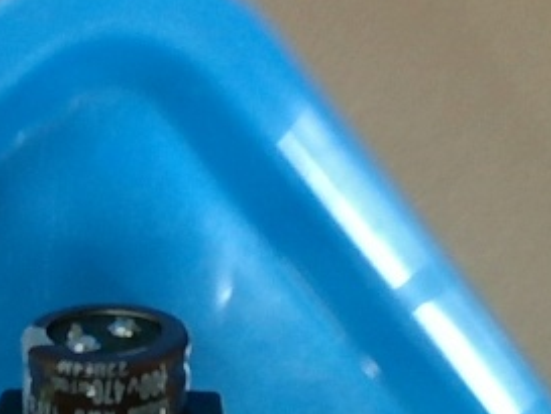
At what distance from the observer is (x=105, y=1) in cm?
13.0

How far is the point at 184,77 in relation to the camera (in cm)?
14.6

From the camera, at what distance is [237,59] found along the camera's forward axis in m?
0.137

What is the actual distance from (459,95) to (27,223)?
100mm

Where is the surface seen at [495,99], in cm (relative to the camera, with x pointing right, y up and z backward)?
(4.9, 2.5, -18.6)

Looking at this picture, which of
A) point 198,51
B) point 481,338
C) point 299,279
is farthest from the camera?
point 299,279

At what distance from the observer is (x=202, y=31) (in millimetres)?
135

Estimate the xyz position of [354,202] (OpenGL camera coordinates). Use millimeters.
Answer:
(14, 1, -146)

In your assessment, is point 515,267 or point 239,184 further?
point 515,267

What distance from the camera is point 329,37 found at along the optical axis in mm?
174

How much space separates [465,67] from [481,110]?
0.035 ft

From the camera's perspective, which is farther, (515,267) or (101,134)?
(515,267)

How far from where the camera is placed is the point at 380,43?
0.579ft

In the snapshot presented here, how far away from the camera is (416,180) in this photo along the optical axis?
0.608 feet

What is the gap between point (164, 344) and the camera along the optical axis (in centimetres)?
13.5

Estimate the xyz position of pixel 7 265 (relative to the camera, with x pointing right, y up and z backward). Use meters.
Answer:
(-0.058, -0.013, -0.163)

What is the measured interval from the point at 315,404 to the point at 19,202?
8.3 centimetres

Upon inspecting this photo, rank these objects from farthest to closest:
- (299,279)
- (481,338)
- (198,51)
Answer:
(299,279) > (481,338) > (198,51)

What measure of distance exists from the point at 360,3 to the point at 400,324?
69 mm

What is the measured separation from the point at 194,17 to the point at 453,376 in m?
0.086

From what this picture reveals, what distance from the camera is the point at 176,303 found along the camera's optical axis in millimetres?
174

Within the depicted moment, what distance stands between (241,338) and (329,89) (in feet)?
0.194
